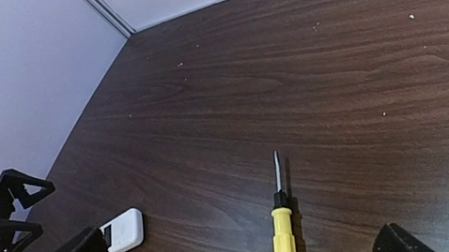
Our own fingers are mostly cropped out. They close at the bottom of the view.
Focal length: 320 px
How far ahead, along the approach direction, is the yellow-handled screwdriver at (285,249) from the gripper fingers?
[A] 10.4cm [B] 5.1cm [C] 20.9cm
[A] 10.4cm
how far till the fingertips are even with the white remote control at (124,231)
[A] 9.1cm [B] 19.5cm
[B] 19.5cm
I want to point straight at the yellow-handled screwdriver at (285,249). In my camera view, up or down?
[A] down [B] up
[A] down
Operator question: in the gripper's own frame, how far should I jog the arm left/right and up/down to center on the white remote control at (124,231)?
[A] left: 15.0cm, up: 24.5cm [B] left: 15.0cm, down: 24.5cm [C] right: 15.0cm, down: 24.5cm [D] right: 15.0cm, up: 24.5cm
[B] left: 15.0cm, down: 24.5cm
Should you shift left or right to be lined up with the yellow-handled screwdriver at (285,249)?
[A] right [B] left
[A] right
